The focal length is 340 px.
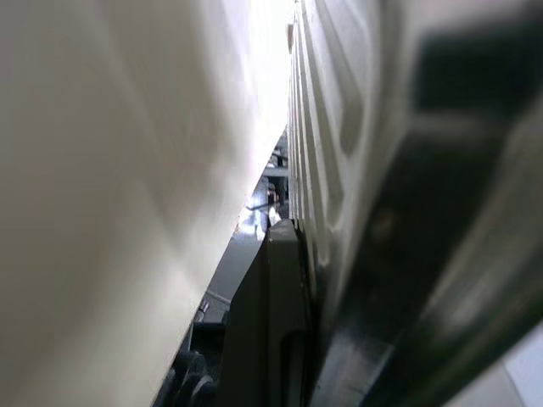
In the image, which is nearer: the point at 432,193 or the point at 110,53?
the point at 432,193

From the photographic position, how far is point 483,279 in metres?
0.053

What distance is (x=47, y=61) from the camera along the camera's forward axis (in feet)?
0.228

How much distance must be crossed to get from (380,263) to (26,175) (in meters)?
0.071

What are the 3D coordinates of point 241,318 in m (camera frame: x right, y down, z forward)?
(-0.006, 0.022, 0.064)

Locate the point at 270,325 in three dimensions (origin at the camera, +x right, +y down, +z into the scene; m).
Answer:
(0.000, 0.023, 0.063)

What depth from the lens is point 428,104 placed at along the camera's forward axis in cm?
4.5

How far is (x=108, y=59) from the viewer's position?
8.7cm

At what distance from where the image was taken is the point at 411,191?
0.048 metres

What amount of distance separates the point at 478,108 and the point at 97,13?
3.37 inches

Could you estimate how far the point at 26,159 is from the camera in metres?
0.067

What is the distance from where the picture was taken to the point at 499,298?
53 mm

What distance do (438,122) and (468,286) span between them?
28mm

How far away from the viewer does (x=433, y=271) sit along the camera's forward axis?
53mm

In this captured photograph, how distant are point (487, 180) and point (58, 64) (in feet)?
0.280

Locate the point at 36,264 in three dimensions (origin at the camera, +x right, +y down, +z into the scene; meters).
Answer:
(-0.051, 0.013, 0.072)

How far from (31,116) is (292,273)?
0.062m

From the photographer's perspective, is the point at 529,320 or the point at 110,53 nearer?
the point at 529,320

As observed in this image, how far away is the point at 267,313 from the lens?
0.065 meters

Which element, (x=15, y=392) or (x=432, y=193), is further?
(x=15, y=392)
